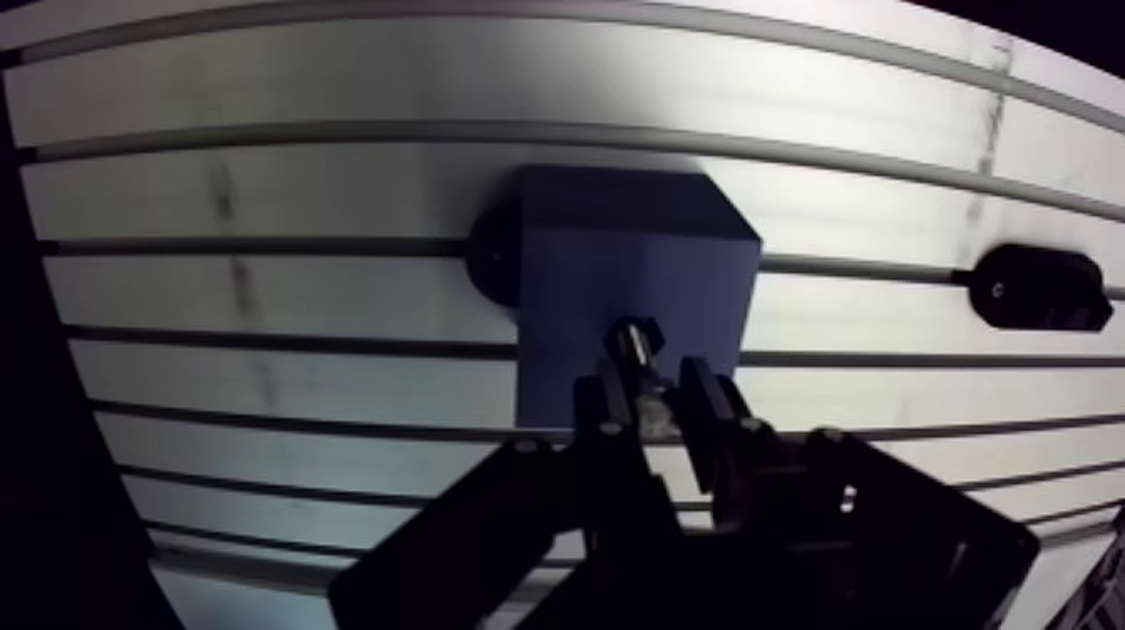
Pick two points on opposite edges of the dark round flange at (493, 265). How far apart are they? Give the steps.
Real size ≈ 3.8 cm
Edges: (493, 205), (493, 300)
Apparent size = 300 − 205 = 95 px
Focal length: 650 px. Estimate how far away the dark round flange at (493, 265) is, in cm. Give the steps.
Depth = focal length × real size / apparent size = 650 × 3.8 / 95 = 26.0 cm
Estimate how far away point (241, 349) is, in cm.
29.0
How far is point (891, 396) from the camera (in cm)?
30.8
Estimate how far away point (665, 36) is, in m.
0.222
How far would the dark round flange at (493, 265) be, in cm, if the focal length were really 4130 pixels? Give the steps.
Depth = focal length × real size / apparent size = 4130 × 3.8 / 95 = 165.2 cm
